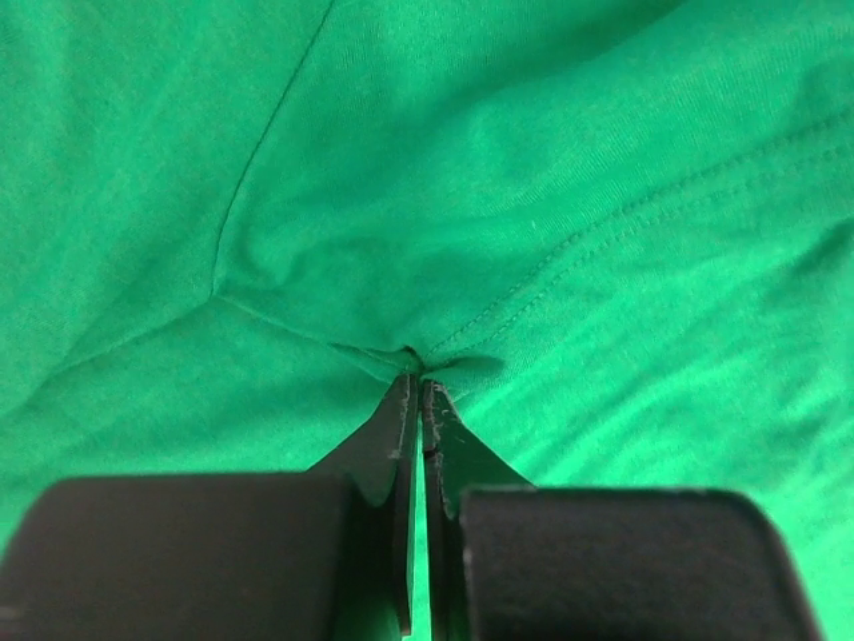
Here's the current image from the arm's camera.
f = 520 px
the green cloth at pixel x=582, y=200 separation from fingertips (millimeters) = 69
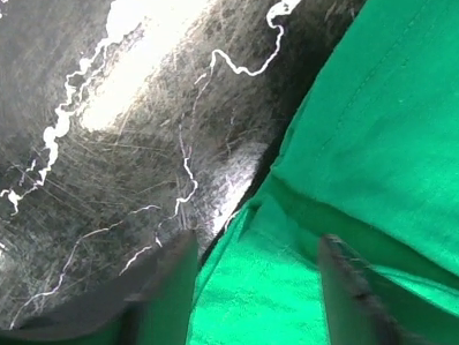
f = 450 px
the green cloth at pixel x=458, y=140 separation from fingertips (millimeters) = 79
